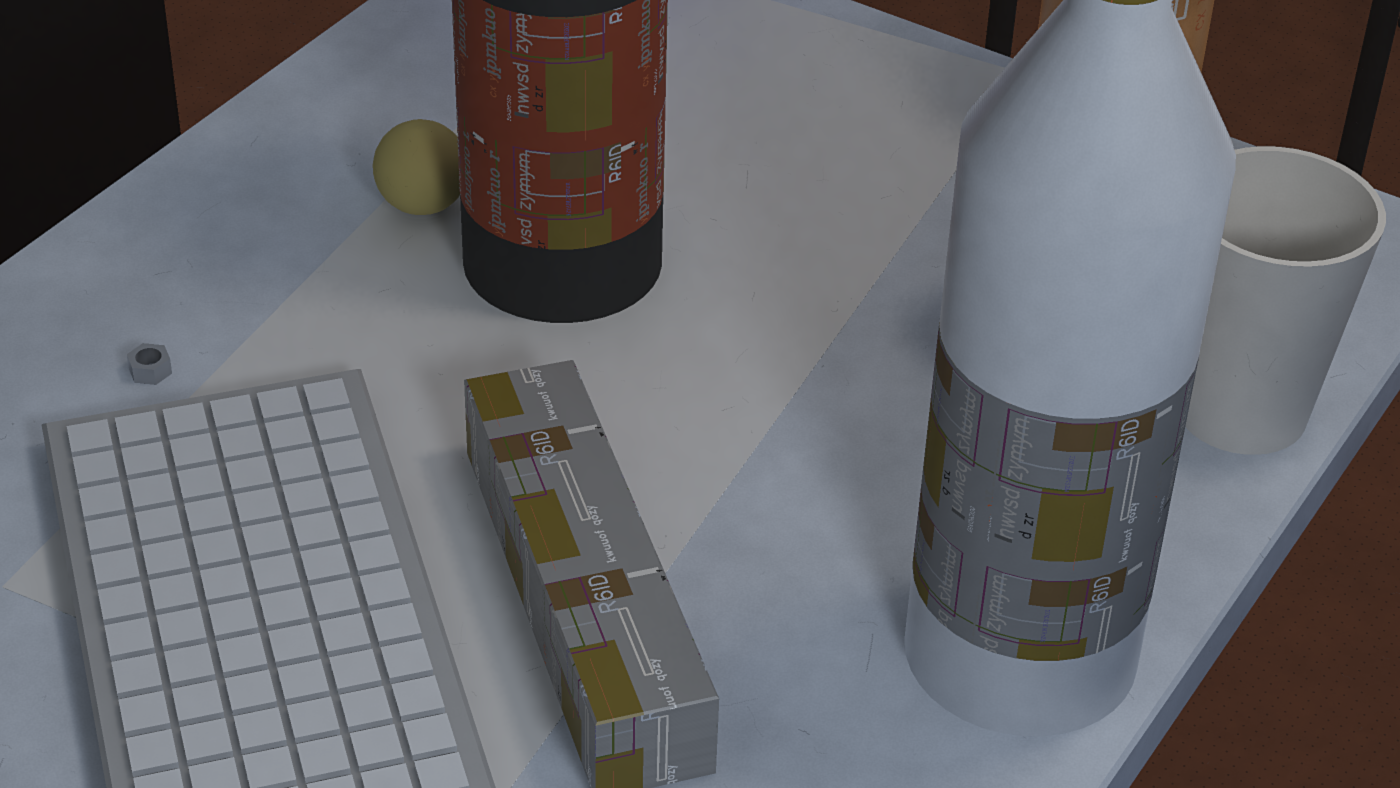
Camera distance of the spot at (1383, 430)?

Around 247.7 cm

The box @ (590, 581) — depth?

Around 96.0 cm

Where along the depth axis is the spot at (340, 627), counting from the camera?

Around 97.2 cm

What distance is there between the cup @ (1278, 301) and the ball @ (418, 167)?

Around 38.0 cm

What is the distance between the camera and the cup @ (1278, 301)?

Around 101.9 cm

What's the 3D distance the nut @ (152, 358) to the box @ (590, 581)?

Around 25.4 cm

